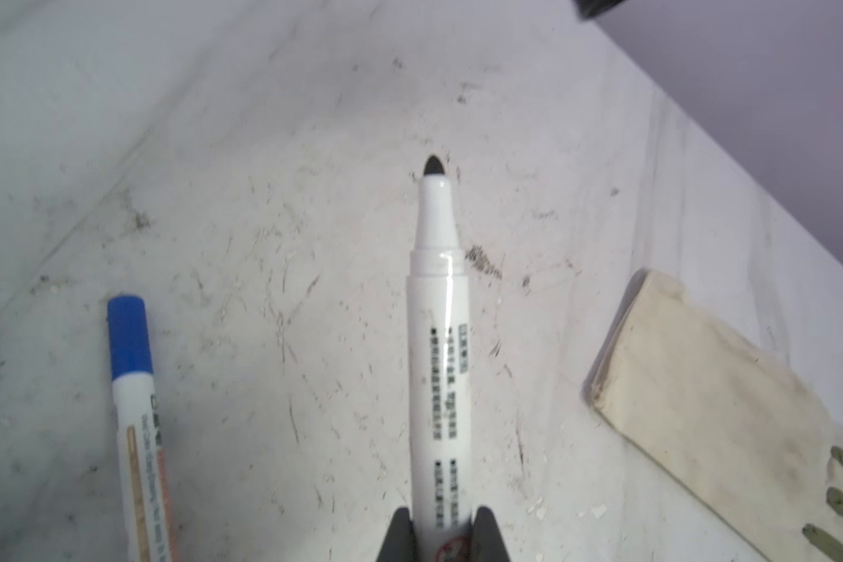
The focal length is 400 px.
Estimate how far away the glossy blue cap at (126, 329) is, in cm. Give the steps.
Physical span ≈ 3.3 cm
Endpoints: (122, 295), (132, 372)
Span in pixels = √((132 - 122)² + (372 - 295)²) = 78 px
Distance = focal length · physical span / span in pixels = 400 · 3.3 / 78 = 16.9 cm
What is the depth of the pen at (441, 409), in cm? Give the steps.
Physical span ≈ 1.2 cm
Endpoints: (409, 410), (469, 409)
Span in pixels = √((469 - 409)² + (410 - 409)²) = 60 px
Distance = focal length · physical span / span in pixels = 400 · 1.2 / 60 = 8.0 cm
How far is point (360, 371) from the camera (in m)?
0.204
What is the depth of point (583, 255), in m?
0.291
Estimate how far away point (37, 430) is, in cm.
15.4
